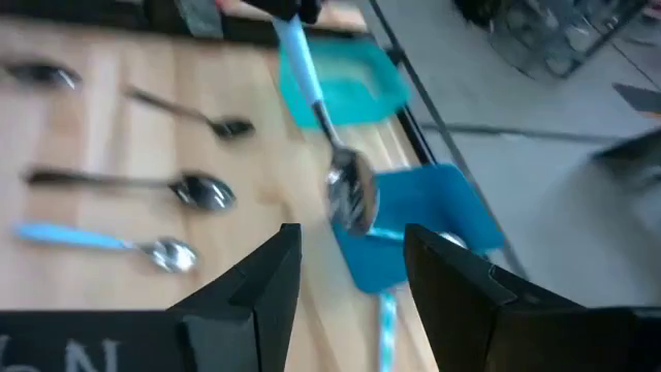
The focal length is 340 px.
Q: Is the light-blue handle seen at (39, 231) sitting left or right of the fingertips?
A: left
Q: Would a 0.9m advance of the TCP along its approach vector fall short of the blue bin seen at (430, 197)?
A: no
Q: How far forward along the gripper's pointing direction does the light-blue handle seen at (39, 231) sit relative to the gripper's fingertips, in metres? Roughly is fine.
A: 0.17
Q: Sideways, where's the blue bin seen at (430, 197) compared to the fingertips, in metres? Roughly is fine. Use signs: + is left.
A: -0.14
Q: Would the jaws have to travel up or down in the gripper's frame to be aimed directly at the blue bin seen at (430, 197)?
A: down
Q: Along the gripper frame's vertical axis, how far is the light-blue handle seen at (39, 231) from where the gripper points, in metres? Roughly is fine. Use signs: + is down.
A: 0.09
